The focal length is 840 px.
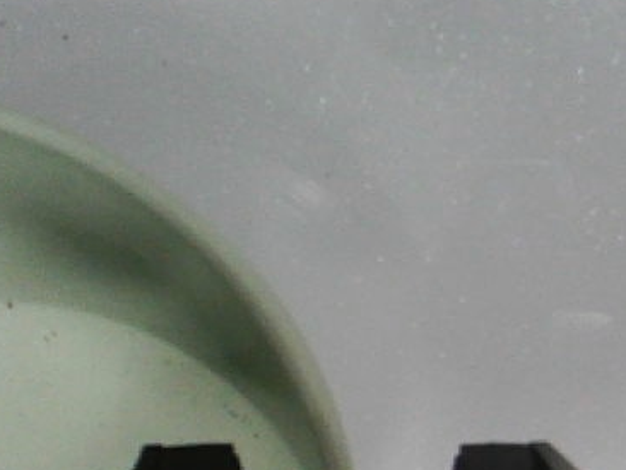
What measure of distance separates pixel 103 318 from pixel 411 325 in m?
0.060

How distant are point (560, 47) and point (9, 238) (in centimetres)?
10.6

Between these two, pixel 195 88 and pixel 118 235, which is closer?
pixel 118 235

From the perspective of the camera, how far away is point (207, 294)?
15.7 cm

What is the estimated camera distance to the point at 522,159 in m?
0.161

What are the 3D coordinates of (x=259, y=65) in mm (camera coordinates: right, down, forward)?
(-11, -33, 169)

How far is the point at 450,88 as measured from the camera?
16.3cm

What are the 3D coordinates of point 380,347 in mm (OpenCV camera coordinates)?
(13, 23, 167)

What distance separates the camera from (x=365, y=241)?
0.546 feet

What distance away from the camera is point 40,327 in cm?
16.6

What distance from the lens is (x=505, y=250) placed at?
0.533 feet

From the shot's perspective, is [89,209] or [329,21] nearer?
[89,209]

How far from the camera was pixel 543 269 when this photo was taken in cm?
16.2

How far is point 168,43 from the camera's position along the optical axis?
0.172m

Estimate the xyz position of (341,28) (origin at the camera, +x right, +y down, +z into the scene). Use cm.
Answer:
(0.6, -4.0, 16.6)

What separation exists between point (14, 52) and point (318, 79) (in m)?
0.064

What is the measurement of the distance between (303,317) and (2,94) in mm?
78

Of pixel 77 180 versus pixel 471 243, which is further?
pixel 471 243

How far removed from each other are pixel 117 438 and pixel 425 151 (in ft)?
0.274

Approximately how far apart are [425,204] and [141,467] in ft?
0.273

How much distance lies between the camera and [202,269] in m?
0.155
